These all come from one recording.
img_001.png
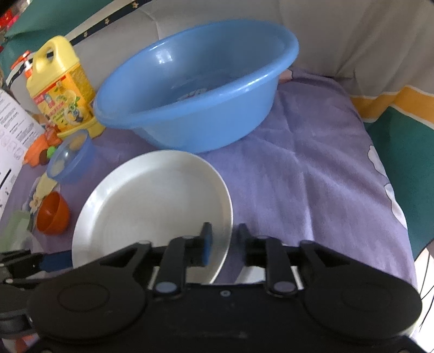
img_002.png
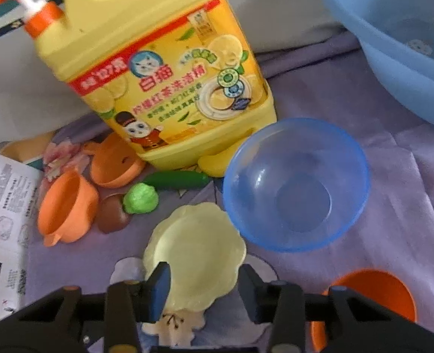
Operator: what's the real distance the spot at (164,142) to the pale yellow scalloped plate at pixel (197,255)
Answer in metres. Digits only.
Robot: 0.109
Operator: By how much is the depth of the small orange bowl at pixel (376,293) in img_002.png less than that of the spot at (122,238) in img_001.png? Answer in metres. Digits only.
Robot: 0.028
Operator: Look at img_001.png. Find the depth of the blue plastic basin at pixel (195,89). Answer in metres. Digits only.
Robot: 0.302
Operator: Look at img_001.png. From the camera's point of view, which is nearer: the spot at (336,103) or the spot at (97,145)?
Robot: spot at (336,103)
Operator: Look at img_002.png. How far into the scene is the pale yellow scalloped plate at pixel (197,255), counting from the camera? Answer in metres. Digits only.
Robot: 0.234
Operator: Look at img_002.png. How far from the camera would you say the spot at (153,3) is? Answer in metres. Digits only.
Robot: 0.154
